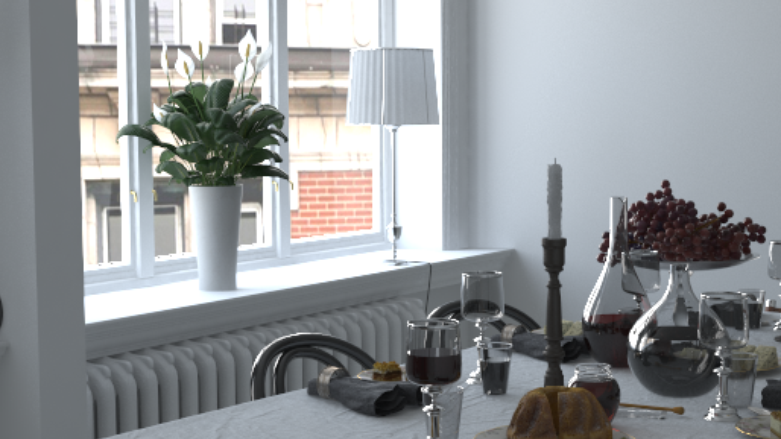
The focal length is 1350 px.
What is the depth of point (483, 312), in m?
2.584
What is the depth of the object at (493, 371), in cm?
250.6
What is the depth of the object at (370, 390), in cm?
241.6
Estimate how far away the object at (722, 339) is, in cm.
229.5
